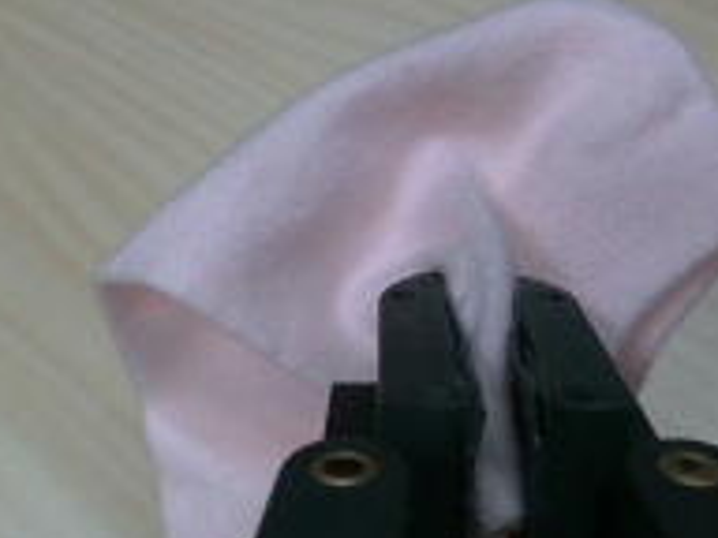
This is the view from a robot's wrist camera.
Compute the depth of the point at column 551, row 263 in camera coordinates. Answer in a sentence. From the look of it, the point at column 551, row 263 is 4.0 inches from the camera.
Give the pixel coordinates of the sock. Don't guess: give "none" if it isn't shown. column 506, row 162
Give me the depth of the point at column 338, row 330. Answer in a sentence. The photo places the point at column 338, row 330 at a depth of 4.3 inches.
